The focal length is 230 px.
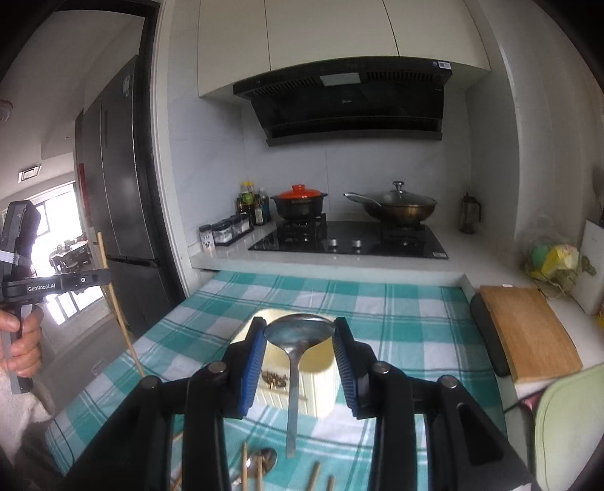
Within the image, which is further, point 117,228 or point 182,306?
point 117,228

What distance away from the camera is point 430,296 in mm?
585

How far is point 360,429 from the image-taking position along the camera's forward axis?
0.289m

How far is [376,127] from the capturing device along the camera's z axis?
91.5 cm

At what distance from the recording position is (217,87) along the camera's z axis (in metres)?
0.773

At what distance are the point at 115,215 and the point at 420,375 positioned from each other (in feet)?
4.810

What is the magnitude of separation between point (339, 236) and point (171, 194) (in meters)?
0.713

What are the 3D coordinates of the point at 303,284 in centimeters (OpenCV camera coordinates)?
(1.7, 7.2, 72.8)

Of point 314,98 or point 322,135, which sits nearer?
point 314,98

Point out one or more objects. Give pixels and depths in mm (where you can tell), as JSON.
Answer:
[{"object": "green tray", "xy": [566, 423]}, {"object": "holder", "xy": [313, 370], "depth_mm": 291}, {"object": "metal spoon", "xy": [298, 332], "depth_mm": 109}, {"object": "cutting board", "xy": [529, 332]}]

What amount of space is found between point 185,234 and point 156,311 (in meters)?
0.577

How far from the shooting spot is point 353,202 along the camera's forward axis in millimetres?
1181

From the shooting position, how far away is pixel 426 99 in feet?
2.287

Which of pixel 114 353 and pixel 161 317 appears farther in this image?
pixel 114 353

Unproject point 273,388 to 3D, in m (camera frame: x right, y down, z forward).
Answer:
(-0.037, 0.195, 0.316)

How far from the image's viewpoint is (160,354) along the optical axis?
1.548 feet

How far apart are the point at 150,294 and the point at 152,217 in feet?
1.608

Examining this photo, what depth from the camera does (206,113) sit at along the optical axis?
35.06 inches
